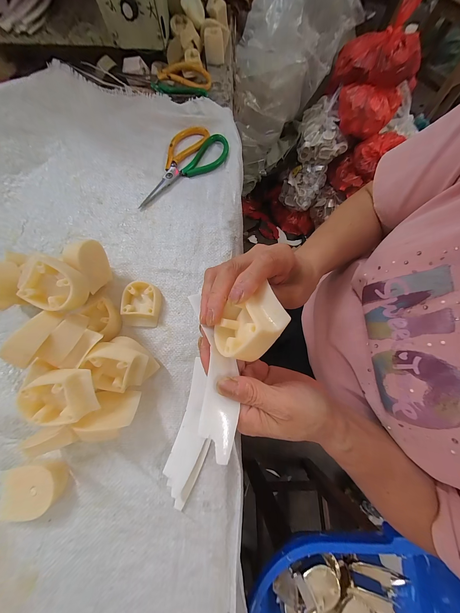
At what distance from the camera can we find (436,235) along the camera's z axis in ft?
0.586

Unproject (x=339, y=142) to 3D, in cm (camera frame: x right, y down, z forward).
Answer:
(46.7, -70.1, 88.3)

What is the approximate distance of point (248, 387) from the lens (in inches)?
6.15

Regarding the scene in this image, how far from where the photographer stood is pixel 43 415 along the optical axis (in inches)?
7.76

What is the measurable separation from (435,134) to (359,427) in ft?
0.973

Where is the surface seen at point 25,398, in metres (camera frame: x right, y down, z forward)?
(-0.185, 0.083, 0.187)

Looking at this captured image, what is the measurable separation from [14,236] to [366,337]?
53.0cm

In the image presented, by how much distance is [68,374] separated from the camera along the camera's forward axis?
0.196m

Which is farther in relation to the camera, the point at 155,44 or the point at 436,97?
the point at 436,97

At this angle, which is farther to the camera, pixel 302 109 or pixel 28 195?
pixel 302 109

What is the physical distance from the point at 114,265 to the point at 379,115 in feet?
3.589

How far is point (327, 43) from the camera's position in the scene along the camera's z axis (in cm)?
83.0

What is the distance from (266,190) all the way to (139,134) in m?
0.874

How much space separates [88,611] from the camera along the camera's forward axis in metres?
0.207

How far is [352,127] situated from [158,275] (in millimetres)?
1029

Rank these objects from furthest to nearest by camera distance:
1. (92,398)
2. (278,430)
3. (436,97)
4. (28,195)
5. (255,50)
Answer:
(436,97)
(255,50)
(28,195)
(92,398)
(278,430)

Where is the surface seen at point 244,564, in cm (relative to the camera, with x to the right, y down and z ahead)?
(5.6, 97.1, 77.9)

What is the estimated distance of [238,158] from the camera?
1.245 feet

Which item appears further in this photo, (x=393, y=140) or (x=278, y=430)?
(x=393, y=140)

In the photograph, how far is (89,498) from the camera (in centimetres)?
23.4

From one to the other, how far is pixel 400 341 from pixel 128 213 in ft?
1.324

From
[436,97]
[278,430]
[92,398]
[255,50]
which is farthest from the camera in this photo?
[436,97]

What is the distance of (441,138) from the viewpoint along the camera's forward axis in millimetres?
198
